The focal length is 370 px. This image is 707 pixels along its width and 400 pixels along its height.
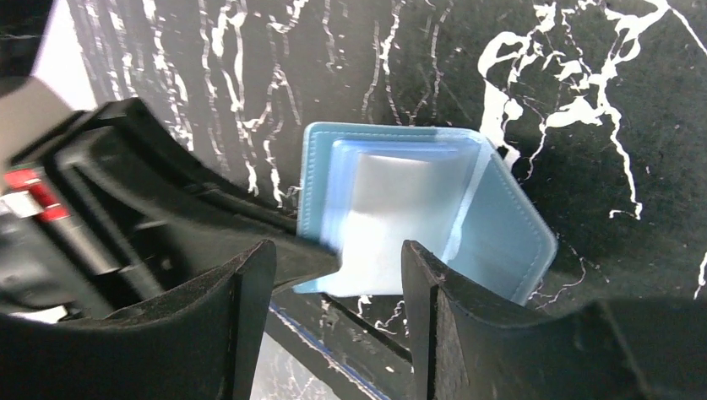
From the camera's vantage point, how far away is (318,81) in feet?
0.740

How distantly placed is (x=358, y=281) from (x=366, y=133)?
0.270ft

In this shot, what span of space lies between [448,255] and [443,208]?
0.029 m

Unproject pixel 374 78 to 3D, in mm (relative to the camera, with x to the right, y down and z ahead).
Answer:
(11, -66, 198)

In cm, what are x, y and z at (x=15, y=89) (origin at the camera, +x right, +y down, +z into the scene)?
(-12.6, -4.1, 13.6)

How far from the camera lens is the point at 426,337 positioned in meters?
0.097

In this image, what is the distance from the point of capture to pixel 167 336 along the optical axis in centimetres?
6.1

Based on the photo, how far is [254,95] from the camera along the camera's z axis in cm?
27.4

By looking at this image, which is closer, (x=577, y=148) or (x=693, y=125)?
(x=693, y=125)

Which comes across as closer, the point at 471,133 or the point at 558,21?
the point at 558,21

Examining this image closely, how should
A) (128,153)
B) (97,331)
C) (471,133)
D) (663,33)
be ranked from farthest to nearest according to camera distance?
(471,133)
(128,153)
(663,33)
(97,331)

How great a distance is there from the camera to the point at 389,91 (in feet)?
0.638

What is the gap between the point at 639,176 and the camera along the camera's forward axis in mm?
135

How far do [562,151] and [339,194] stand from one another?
9.5 centimetres

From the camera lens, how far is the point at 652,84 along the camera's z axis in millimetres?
123

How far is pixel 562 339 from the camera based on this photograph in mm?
40

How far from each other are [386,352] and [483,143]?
0.197 meters

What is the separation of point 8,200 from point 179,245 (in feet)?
0.193

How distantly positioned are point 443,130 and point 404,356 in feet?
0.622

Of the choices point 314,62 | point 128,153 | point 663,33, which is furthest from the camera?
point 314,62

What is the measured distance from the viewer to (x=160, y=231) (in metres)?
0.155

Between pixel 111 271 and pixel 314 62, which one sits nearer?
pixel 111 271

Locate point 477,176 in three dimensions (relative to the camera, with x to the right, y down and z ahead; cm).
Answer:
(5.6, -1.1, 16.6)
